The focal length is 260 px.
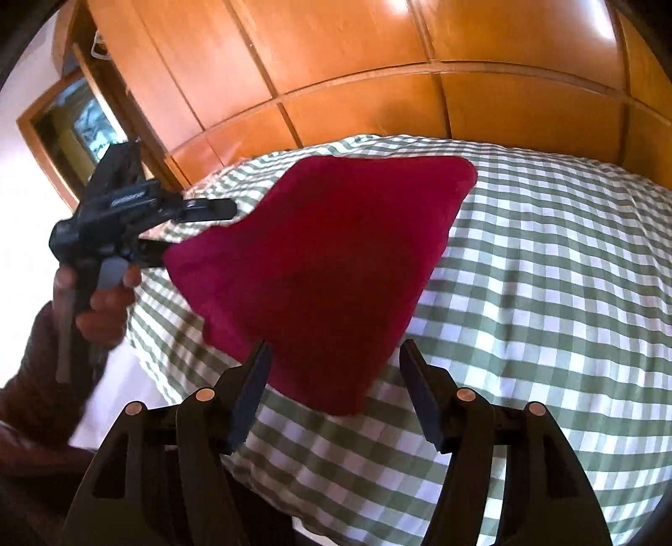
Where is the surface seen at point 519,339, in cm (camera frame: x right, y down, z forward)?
(14.1, 4.4, 16.1)

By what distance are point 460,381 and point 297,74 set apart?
2.120 ft

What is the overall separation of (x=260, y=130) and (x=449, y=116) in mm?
520

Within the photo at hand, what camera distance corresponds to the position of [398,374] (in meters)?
0.181

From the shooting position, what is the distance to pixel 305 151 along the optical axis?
0.560 m

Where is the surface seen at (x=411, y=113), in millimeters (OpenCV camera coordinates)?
(153, -345, 433)

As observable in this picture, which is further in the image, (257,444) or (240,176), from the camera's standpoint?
(240,176)

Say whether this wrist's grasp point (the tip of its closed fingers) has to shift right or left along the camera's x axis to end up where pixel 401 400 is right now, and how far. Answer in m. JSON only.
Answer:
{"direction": "right", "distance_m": 0.045}

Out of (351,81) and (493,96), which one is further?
(351,81)

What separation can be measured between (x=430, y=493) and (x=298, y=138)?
751 mm

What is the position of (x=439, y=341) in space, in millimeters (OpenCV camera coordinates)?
(78, 45, 185)

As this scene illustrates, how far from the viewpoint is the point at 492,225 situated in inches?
9.26

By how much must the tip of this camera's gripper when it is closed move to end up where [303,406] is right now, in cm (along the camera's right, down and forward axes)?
(-2.8, 6.4, 6.3)

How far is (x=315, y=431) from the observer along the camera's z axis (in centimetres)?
17.6

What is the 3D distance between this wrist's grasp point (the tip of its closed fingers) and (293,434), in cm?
10.4

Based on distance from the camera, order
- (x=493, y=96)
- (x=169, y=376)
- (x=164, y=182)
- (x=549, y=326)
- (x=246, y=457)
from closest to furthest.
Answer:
(x=549, y=326) → (x=246, y=457) → (x=169, y=376) → (x=493, y=96) → (x=164, y=182)

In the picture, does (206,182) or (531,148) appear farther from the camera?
(206,182)

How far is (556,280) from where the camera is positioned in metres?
0.173

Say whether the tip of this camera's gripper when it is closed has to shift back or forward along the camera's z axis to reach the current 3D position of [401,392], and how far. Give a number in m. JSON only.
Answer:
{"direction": "forward", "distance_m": 0.042}

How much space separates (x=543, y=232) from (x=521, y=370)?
15.4 cm

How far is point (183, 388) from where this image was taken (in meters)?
0.255

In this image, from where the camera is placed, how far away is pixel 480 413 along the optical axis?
6.3 centimetres

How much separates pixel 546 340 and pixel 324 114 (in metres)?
0.615

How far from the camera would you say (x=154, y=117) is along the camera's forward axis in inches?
29.81

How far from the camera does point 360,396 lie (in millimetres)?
179

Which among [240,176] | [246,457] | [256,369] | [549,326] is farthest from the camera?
[240,176]

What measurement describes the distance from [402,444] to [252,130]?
814 mm
